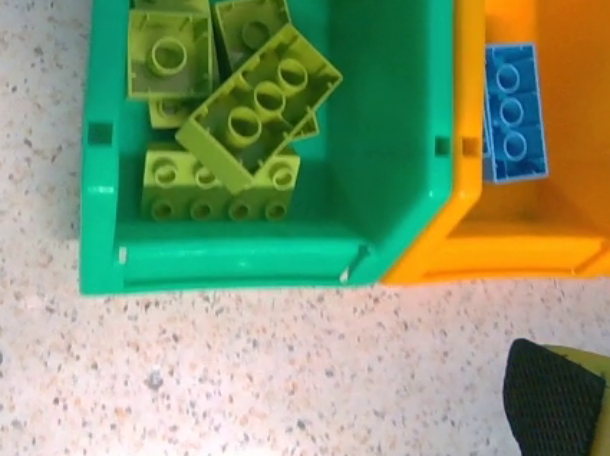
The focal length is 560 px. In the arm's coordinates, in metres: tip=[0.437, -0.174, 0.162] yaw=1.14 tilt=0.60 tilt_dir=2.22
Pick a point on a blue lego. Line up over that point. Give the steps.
Blue lego: pixel (514, 111)
Spot straight below the gripper: (144, 275)
Offset right in the picture ≈ 0.175 m
Offset up in the picture ≈ 0.068 m
Picture right, in the arm's axes = (cos(yaw), sin(yaw)) = (cos(1.14), sin(1.14)) = (0.418, 0.909)
Picture up, in the arm's axes = (-sin(yaw), cos(yaw)) = (-0.909, 0.418)
Move = offset right × picture right + offset up × picture up = 0.175 × (0.418, 0.909) + 0.068 × (-0.909, 0.418) = (0.011, 0.187) m
Goal = tip + move = (0.437, -0.174) + (0.011, 0.187) = (0.448, 0.013) m
Length of the move = √(0.011² + 0.187²) = 0.187 m
Lined up before moving (within 0.02 m)? 0.187 ≥ 0.02, so no
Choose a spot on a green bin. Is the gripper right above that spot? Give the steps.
Green bin: pixel (246, 261)
Spot straight below the gripper: (144, 275)
Offset right in the picture ≈ 0.037 m
Offset up in the picture ≈ 0.004 m
Picture right, in the arm's axes = (cos(yaw), sin(yaw)) = (cos(1.14), sin(1.14)) = (0.418, 0.909)
Picture up, in the arm's axes = (-sin(yaw), cos(yaw)) = (-0.909, 0.418)
Move = offset right × picture right + offset up × picture up = 0.037 × (0.418, 0.909) + 0.004 × (-0.909, 0.418) = (0.012, 0.035) m
Goal = tip + move = (0.437, -0.174) + (0.012, 0.035) = (0.449, -0.139) m
Length of the move = √(0.012² + 0.035²) = 0.037 m
Lined up (within 0.02 m)? 0.037 ≥ 0.02, so no
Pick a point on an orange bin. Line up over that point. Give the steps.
Orange bin: pixel (576, 240)
Spot straight below the gripper: (144, 275)
Offset right in the picture ≈ 0.189 m
Offset up in the picture ≈ 0.009 m
Picture right, in the arm's axes = (cos(yaw), sin(yaw)) = (cos(1.14), sin(1.14)) = (0.418, 0.909)
Picture up, in the arm's axes = (-sin(yaw), cos(yaw)) = (-0.909, 0.418)
Move = offset right × picture right + offset up × picture up = 0.189 × (0.418, 0.909) + 0.009 × (-0.909, 0.418) = (0.071, 0.176) m
Goal = tip + move = (0.437, -0.174) + (0.071, 0.176) = (0.508, 0.002) m
Length of the move = √(0.071² + 0.176²) = 0.190 m
Lined up before moving (within 0.02 m)? 0.190 ≥ 0.02, so no
